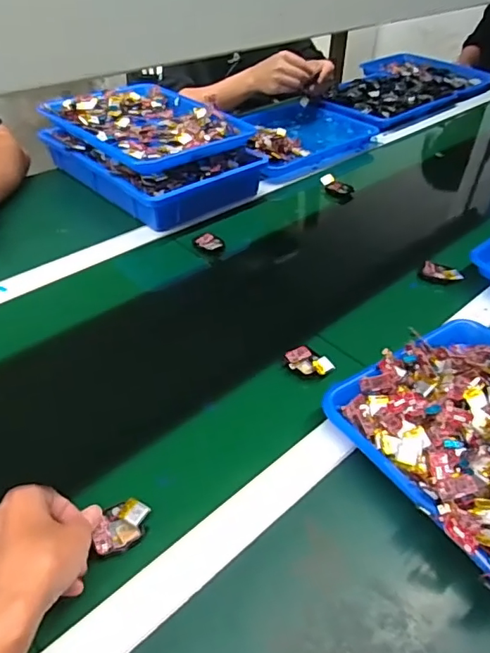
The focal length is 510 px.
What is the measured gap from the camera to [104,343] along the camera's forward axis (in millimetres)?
1244

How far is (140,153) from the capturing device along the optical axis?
31.38 inches

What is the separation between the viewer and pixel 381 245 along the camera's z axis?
2168 mm

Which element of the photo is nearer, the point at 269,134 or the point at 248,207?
the point at 248,207

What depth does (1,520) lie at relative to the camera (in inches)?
13.84

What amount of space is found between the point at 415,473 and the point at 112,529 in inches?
10.48

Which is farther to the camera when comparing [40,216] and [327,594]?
[40,216]

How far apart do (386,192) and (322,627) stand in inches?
76.47

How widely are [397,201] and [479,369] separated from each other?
166.0 cm

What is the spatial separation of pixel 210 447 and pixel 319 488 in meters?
0.110

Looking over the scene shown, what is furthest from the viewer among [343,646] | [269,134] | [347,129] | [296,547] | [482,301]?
[347,129]

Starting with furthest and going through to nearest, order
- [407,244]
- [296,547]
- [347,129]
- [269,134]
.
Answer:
[407,244], [347,129], [269,134], [296,547]

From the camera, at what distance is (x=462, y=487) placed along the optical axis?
0.409 meters

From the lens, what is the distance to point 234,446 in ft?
1.632

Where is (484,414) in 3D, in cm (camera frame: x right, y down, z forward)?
(22.2, 8.2, 47.5)

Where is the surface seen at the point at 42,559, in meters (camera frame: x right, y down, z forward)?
(-0.125, 0.145, 0.317)

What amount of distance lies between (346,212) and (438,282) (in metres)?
1.659

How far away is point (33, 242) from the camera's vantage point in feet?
2.479

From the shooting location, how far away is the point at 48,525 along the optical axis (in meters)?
0.340

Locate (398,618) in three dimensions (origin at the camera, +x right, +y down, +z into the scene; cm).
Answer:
(11.6, 22.0, 38.6)

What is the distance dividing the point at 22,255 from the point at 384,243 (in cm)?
170.2

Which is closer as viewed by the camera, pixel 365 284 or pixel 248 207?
pixel 248 207

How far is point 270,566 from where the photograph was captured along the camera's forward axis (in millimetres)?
403
